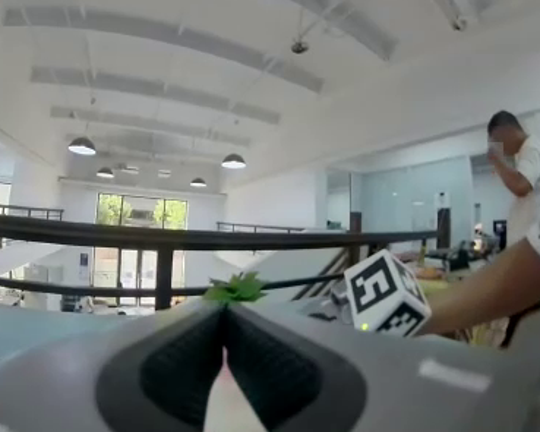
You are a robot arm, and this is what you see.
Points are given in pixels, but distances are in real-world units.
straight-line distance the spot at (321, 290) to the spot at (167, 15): 4.9 m
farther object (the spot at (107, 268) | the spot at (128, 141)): the spot at (107, 268)
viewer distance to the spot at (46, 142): 4.2 m
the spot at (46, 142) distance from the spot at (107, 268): 5.0 m
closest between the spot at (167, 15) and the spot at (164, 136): the spot at (167, 15)
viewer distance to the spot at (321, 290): 3.5 m
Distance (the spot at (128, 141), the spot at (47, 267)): 5.9 m
